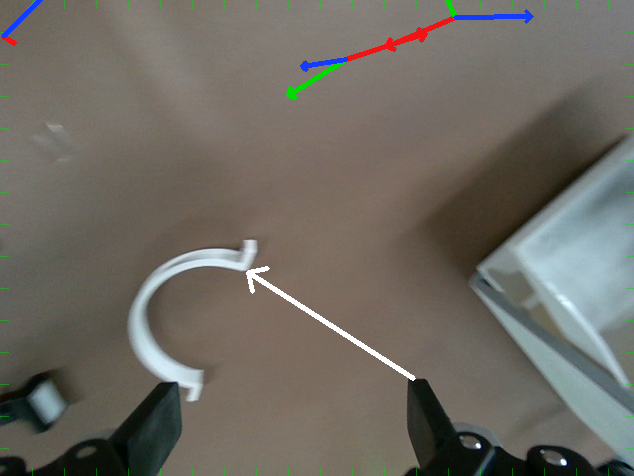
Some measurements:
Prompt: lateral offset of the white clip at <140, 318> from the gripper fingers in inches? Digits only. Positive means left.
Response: +6.9

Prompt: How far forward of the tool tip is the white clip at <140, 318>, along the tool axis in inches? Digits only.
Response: 9.0

